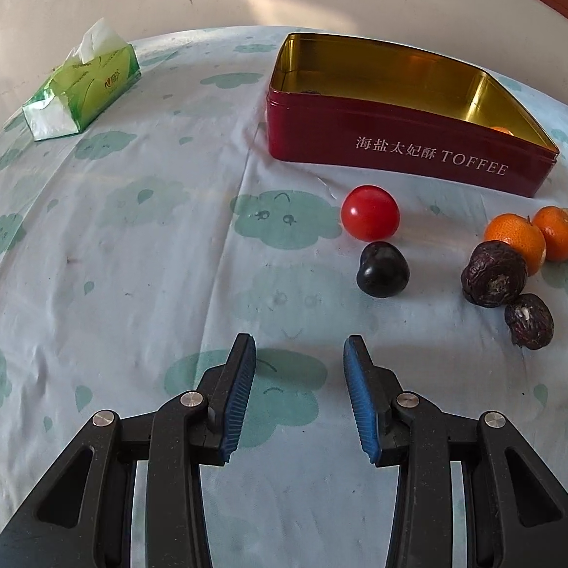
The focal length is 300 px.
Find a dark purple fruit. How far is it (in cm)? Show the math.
Position in the image: (384, 271)
Endpoints: (378, 297), (390, 243)
Span in pixels = √((390 − 378)² + (297 − 243)²) = 55 px
Actual span ≈ 2.6 cm
Distance from the camera = focal length × actual span ÷ span in pixels = 300 × 2.6 ÷ 55 = 14.2 cm
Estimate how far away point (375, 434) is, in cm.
6.7
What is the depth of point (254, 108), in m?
0.240
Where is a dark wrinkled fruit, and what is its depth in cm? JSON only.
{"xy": [495, 273], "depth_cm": 12.3}
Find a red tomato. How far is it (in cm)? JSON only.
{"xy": [370, 212], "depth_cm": 14.5}
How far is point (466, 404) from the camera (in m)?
0.114
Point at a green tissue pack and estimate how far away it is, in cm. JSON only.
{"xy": [102, 67], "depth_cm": 22.9}
